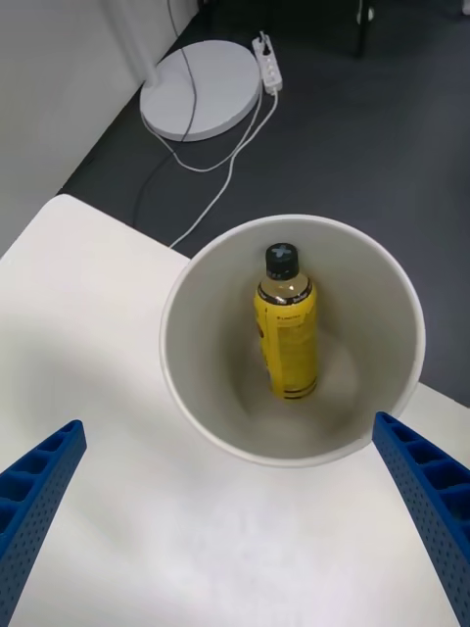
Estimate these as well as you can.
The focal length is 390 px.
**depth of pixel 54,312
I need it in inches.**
25.2

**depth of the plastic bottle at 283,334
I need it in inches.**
15.3

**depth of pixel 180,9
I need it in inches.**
74.7

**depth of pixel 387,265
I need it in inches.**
12.2

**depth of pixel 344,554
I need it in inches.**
17.3

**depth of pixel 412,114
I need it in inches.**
58.5

